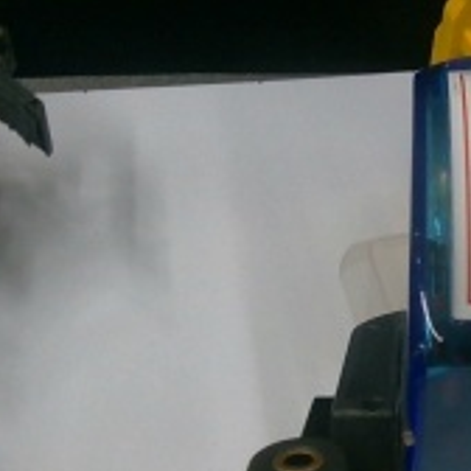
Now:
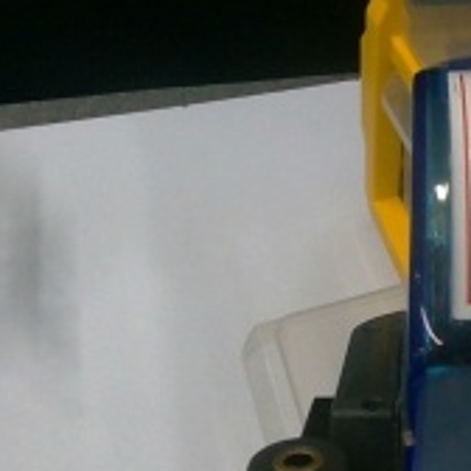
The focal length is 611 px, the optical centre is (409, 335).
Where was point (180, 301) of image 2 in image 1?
[257, 245]
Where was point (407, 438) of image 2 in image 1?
on the gripper
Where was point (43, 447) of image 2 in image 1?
[141, 352]
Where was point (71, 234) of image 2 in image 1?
[162, 181]
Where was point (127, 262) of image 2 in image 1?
[211, 209]
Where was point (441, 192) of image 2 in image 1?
moved
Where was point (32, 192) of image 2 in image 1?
[128, 143]
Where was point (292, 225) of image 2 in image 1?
[354, 190]
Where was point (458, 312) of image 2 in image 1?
moved
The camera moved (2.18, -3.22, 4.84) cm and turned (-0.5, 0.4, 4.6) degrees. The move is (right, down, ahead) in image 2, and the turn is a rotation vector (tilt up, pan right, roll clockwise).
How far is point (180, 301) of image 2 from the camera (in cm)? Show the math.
Same point in image 1: (257, 245)
Lens distortion: small
Corrected for the turn = (257, 245) rotated by (0.5, -0.4, -4.6) degrees = (245, 252)
Parallax in x = 245 - 180 = 65 px
Pixels from centre = 245 - 409 = -164 px
Depth = (focal length * move right - pixels from centre * move ahead) / parallax = (611 * 2.18 - (-164) * 4.84) / 65 = (1331.98 - (-793.76)) / 65 = 2125.74 / 65 = 32.7 cm
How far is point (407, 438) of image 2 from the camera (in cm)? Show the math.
Same point in image 1: it moves with the camera, so can't triangulate
Depth ≈ 7.9 cm
